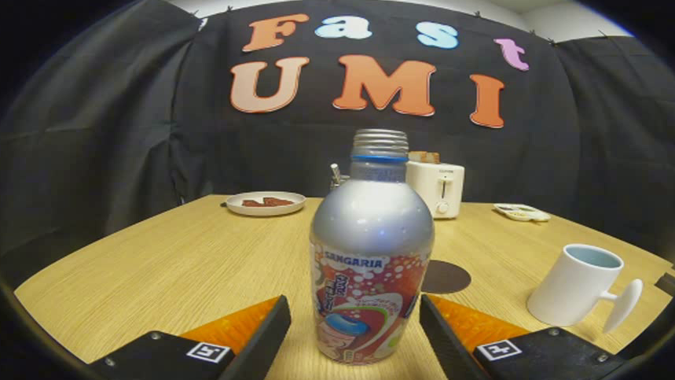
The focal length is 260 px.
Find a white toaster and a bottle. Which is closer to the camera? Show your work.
White toaster: at (432, 178), depth ~ 51.6 cm
Bottle: at (373, 226), depth ~ 10.9 cm
Comparison: 10.9 < 51.6
Closer to the camera: bottle
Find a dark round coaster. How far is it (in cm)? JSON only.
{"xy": [446, 278], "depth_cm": 25.7}
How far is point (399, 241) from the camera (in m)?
0.109
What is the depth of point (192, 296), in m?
0.209
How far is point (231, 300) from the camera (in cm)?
21.2
